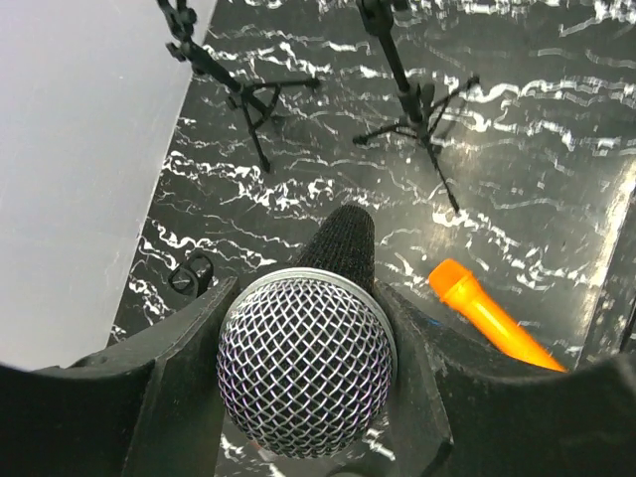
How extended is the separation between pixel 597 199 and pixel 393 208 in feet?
0.781

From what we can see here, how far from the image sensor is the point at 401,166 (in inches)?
21.39

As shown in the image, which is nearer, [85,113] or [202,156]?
[85,113]

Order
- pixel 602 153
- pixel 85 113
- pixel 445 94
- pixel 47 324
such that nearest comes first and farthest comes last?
pixel 602 153
pixel 445 94
pixel 85 113
pixel 47 324

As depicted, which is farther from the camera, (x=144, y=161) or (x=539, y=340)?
(x=144, y=161)

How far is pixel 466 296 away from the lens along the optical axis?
0.447 metres

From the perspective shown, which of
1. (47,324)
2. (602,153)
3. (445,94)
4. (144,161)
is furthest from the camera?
(144,161)

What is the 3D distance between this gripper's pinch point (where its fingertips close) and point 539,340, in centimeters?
41.6

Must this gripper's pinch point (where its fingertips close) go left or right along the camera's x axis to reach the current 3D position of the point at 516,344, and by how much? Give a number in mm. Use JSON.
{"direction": "right", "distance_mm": 230}

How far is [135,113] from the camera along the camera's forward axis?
0.661 m

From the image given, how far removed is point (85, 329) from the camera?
0.692 meters

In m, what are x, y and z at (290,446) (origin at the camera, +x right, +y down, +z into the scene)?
(-0.005, 0.054, 0.103)

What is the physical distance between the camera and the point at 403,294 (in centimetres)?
52.0

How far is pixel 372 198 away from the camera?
0.555 metres

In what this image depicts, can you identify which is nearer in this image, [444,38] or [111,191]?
[444,38]

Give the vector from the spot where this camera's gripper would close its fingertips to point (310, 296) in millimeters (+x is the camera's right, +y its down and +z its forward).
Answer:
(2, -3, -43)

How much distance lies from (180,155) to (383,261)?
427 millimetres

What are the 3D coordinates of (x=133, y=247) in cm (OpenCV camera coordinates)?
(-33.3, 1.2, 73.0)

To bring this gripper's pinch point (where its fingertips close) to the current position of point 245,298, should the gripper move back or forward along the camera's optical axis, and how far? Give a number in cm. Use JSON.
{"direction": "back", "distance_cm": 3.6}

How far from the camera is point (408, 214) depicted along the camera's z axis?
1.743 ft

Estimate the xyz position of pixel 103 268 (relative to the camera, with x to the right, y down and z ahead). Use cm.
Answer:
(-36.8, 4.8, 68.9)

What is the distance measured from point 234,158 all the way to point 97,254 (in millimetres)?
291

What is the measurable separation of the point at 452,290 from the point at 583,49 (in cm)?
33.7

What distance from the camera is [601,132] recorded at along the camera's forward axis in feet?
1.478

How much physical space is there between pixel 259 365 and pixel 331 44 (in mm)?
640

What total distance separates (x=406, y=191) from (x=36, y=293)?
583 millimetres

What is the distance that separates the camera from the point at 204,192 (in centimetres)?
68.2
